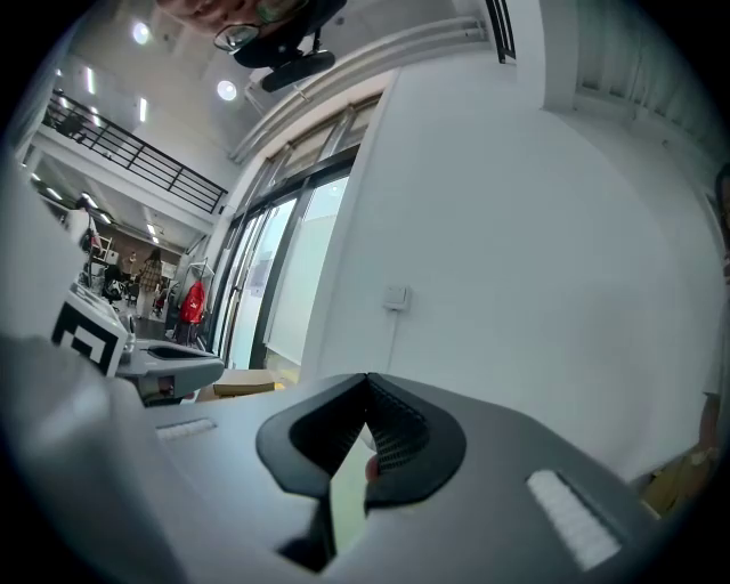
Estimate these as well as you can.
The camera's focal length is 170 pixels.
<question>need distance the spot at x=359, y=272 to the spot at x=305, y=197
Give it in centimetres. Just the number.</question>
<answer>152.7</answer>
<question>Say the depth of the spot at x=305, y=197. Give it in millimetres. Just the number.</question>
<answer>1713</answer>
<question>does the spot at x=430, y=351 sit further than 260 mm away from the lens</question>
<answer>Yes</answer>
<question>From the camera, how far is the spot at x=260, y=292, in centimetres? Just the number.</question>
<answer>165.7</answer>
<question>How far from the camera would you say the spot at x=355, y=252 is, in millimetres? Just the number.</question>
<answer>731</answer>
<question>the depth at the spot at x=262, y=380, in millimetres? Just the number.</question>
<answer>648</answer>
